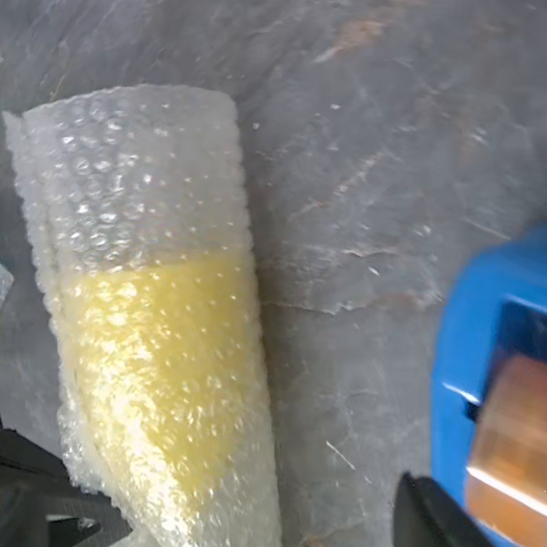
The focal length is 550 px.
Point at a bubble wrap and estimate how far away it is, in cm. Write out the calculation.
Location: (127, 158)
Endpoints: (62, 402), (266, 380)
Apparent span = sqrt((266 - 62)^2 + (402 - 380)^2) = 205 px
Real span: about 8.8 cm
Distance from the camera = focal length * real span / apparent span = 550 * 8.8 / 205 = 23.6 cm
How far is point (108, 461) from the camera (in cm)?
22.9
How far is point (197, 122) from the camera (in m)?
0.23
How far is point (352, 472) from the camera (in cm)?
23.1
